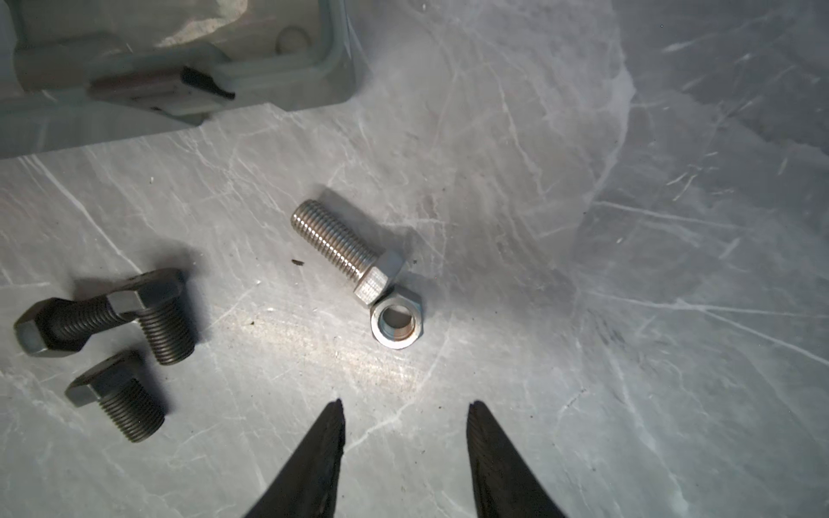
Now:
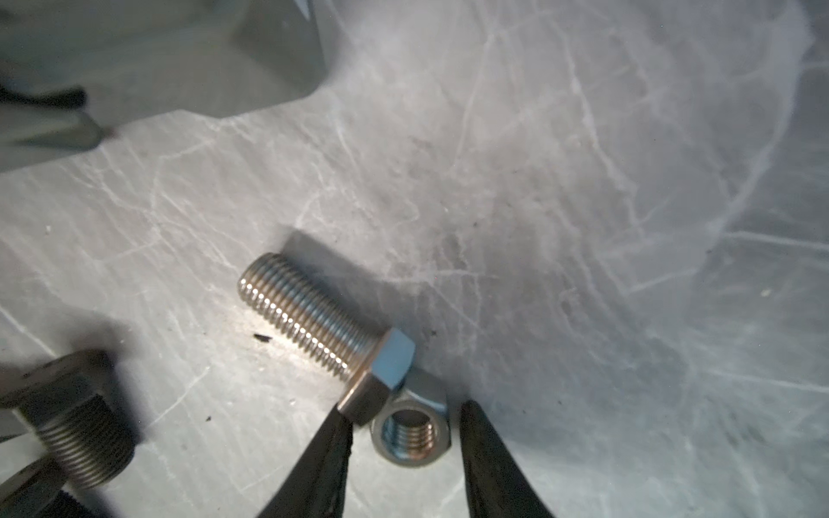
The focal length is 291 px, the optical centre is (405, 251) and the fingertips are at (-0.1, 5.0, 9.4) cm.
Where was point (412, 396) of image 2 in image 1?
[399, 297]
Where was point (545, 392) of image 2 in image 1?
[486, 304]
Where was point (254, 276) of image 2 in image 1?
[302, 212]
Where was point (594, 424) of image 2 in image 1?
[518, 328]
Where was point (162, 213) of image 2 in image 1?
[236, 172]
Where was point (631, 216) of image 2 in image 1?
[538, 188]
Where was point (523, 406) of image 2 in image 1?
[472, 315]
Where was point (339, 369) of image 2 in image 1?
[353, 273]
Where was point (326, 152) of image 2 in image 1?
[351, 138]
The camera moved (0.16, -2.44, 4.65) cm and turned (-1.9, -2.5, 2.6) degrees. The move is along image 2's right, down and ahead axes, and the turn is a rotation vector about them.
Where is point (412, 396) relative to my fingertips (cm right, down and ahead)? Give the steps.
Match in image 1: (399, 297)
Lens distortion: small
Corrected for the turn = (399, 297) rotated by (1.9, 2.5, -2.6) degrees = (414, 287)
Parallax in y = 287 - 396 = -109 px
Pixels from centre = 287 - 251 = 36 px
Depth = (focal length * move down - pixels from centre * move ahead) / parallax = (291 * (-2.44) - 36 * 4.65) / (-109) = (-710.04 - 167.4) / (-109) = -877.44 / (-109) = 8.0 cm
Right of the camera ~ 0.2 cm
Down from the camera ~ 3.8 cm
Offset = (right, down, depth) - fingertips = (0.2, 3.8, 8.0) - (-0.1, 5.0, 9.4) = (0.3, -1.2, -1.4) cm
Would closing now pinch that exact spot? maybe
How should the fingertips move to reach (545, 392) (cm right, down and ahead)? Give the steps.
Match in image 1: (486, 304)
Lens distortion: small
Corrected for the turn = (486, 304) rotated by (1.9, 2.5, -2.6) degrees = (502, 291)
Parallax in y = 291 - 392 = -101 px
Pixels from centre = 291 - 251 = 40 px
Depth = (focal length * move down - pixels from centre * move ahead) / parallax = (291 * (-2.44) - 40 * 4.65) / (-101) = (-710.04 - 186) / (-101) = -896.04 / (-101) = 8.9 cm
Right of the camera ~ 4.3 cm
Down from the camera ~ 4.0 cm
Offset = (right, down, depth) - fingertips = (4.3, 4.0, 8.9) - (-0.1, 5.0, 9.4) = (4.4, -1.0, -0.5) cm
Would closing now pinch that exact spot? maybe
